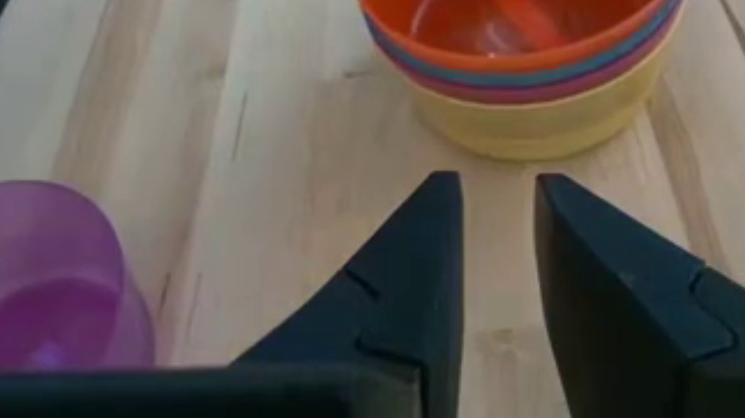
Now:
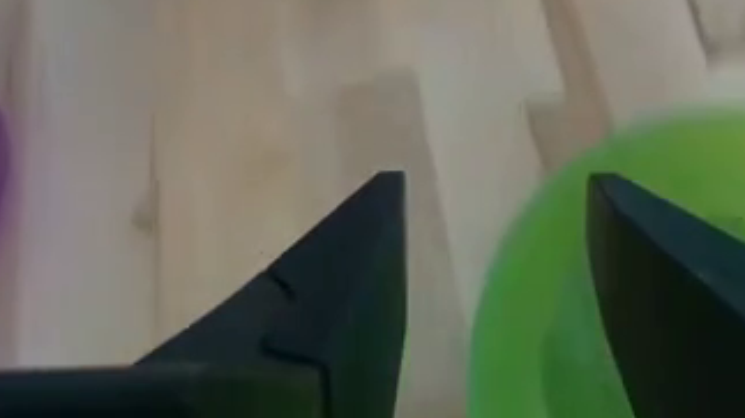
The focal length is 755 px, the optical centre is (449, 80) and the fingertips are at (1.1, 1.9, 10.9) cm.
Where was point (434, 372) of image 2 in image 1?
out of view
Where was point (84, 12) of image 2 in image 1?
[244, 236]
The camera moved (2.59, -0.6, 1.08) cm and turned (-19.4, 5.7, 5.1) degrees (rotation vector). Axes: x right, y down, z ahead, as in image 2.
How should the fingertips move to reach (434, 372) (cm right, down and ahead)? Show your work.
Match in image 1: out of view, so can't triangulate
Depth by eye ~ 20.8 cm
Right of the camera = (x - centre x) * depth / focal length = (434 - 449) * 20.8 / 755 = -0.4 cm
Down from the camera = (y - centre y) * depth / focal length = (372 - 80) * 20.8 / 755 = 8.0 cm
Offset = (right, down, depth) - fingertips = (-0.4, 8.0, 20.8) - (1.1, 1.9, 10.9) = (-1.5, 6.1, 9.9) cm
Between the fingers? no
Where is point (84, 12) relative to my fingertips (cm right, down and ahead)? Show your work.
Match in image 1: (244, 236)
Lens distortion: small
Without the rotation = (244, 236) rotated by (19.4, -5.7, -5.1) degrees = (168, 0)
Shift in x = 168 - 84 = 84 px
Pixels from centre = 168 - 449 = -281 px
Depth = (focal length * move right - pixels from centre * move ahead) / shift = (755 * 2.59 - (-281) * 1.08) / 84 = (1955.45 - (-303.48)) / 84 = 2258.93 / 84 = 26.9 cm
Right of the camera = (x - centre x) * depth / focal length = (84 - 449) * 26.9 / 755 = -13.0 cm
Down from the camera = (y - centre y) * depth / focal length = (12 - 80) * 26.9 / 755 = -2.4 cm
Offset = (right, down, depth) - fingertips = (-13.0, -2.4, 26.9) - (1.1, 1.9, 10.9) = (-14.1, -4.3, 16.0) cm
Between the fingers? no
